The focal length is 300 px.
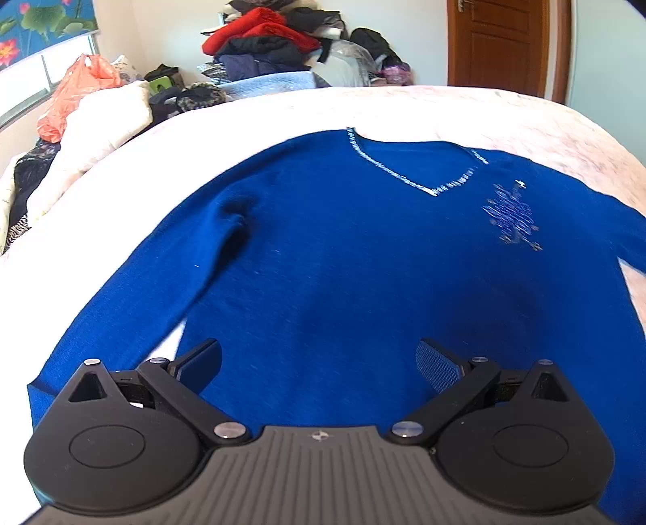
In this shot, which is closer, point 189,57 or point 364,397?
point 364,397

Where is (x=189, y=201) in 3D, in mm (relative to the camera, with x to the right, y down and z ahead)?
(-149, -79, 314)

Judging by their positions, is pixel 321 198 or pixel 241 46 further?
pixel 241 46

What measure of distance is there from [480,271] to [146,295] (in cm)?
29.3

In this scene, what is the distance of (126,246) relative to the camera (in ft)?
0.993

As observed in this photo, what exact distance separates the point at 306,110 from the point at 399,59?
64.85 inches

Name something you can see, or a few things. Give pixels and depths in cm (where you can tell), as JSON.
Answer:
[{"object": "orange bag", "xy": [80, 92]}, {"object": "blue V-neck sweater", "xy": [343, 250], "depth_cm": 25.5}, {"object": "pink bed", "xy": [463, 108], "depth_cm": 49.6}, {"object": "brown wooden door", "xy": [500, 45], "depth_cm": 146.6}]

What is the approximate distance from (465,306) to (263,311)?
0.149 metres

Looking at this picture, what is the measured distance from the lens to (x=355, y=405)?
0.165 metres

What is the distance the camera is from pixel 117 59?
1597 mm

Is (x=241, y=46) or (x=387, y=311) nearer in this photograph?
(x=387, y=311)

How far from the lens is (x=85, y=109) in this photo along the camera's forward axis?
1.889 feet

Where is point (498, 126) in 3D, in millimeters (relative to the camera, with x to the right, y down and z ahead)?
(319, -260, 429)

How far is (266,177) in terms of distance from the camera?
13.68 inches

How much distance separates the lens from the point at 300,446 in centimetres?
5.5

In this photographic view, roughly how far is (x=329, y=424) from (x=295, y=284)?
0.368ft

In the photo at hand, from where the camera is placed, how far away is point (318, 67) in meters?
1.521

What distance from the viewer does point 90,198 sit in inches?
16.62
